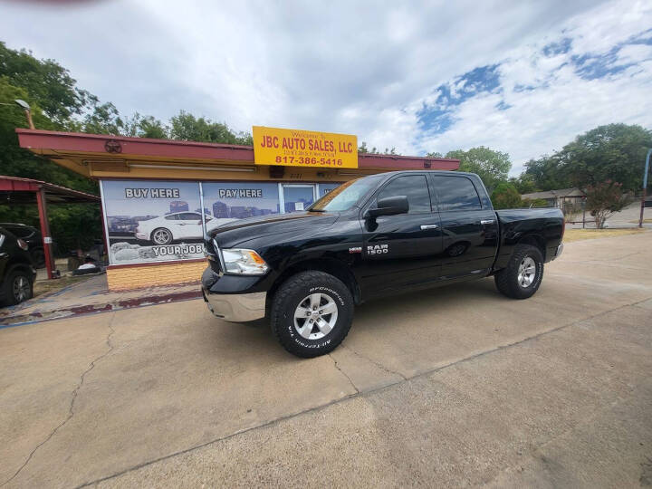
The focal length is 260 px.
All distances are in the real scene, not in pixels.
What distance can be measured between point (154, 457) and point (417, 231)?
115 inches

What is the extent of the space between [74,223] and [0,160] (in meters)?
3.55

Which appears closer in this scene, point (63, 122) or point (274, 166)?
point (274, 166)

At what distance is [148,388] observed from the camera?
2.30m

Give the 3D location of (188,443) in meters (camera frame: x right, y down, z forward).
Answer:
(-0.88, 1.28, 1.70)

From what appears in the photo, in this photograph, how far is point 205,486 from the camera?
1409 mm

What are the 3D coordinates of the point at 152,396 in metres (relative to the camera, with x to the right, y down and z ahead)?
(-1.44, 1.26, 2.19)

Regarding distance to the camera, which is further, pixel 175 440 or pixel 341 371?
pixel 341 371

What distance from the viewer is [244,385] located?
2.26m

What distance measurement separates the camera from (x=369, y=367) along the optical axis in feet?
7.97

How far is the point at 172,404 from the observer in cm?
209

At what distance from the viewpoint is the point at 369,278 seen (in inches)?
113

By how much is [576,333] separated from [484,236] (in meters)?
1.40

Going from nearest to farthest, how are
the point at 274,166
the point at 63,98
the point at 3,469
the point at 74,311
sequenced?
the point at 3,469, the point at 74,311, the point at 274,166, the point at 63,98

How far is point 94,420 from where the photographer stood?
195 cm

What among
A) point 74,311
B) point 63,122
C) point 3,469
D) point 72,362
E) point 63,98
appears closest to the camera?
point 3,469

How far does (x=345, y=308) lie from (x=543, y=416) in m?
1.63

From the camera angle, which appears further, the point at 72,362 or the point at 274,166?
the point at 274,166

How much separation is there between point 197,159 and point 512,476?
682 centimetres

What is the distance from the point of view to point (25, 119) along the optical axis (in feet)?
40.0

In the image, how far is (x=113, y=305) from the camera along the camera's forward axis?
4715 millimetres

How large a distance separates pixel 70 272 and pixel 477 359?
1205 cm

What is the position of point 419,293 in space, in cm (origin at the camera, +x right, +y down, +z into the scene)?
(159, 84, 450)
